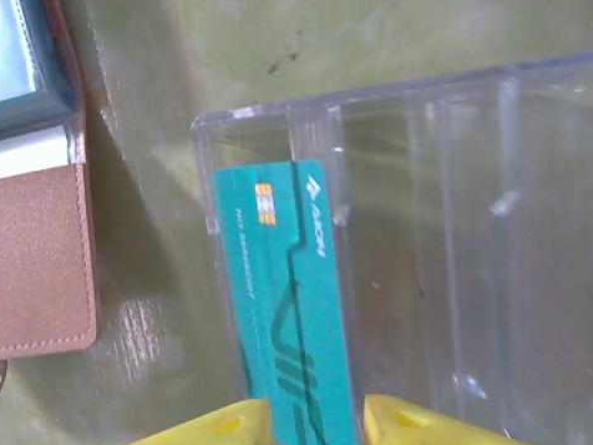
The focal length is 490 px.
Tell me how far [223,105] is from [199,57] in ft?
0.054

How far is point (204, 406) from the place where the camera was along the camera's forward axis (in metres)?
0.175

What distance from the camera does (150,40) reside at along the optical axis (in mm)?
156

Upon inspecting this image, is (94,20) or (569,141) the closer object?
(569,141)

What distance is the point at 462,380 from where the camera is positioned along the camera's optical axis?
0.155m

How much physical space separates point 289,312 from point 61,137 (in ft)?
0.312

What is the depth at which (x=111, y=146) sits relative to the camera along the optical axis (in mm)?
165

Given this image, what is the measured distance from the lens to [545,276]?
145 millimetres

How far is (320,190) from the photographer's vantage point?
10.8 centimetres

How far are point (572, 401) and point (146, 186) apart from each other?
0.156 meters

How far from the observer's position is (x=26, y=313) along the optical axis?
155 millimetres

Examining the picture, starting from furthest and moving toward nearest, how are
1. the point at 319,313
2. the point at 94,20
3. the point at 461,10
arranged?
the point at 94,20 → the point at 461,10 → the point at 319,313

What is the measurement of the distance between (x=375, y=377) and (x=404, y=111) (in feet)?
0.284

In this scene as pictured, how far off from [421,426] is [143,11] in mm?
145

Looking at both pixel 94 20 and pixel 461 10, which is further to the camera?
pixel 94 20

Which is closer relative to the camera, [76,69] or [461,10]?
[461,10]

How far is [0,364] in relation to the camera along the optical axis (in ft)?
0.540

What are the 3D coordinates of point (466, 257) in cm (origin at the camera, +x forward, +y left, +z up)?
(14.9, -5.3, -1.1)

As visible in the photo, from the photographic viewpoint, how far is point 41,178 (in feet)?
0.518

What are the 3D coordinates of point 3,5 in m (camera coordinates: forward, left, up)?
(0.149, 0.089, 0.066)

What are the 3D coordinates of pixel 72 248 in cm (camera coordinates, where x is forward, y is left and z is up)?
(15.4, 7.0, -0.8)

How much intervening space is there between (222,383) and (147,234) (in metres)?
0.059

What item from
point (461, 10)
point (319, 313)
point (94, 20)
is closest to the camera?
point (319, 313)
